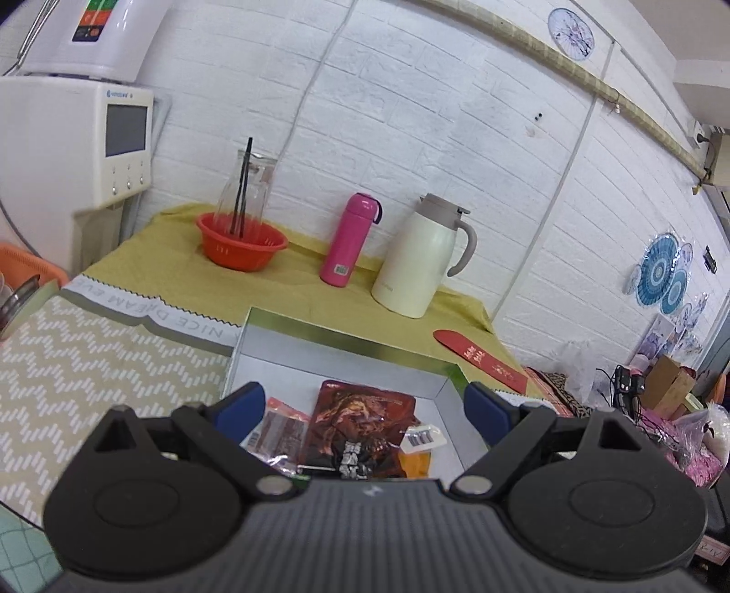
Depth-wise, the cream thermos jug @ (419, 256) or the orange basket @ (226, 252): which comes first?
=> The orange basket.
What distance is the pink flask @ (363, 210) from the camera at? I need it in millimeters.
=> 667 millimeters.
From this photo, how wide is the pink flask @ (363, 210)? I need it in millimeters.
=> 61 millimeters.
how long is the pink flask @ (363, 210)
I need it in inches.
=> 7.9 inches.
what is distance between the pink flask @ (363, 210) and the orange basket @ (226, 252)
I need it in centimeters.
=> 28.1 centimeters.
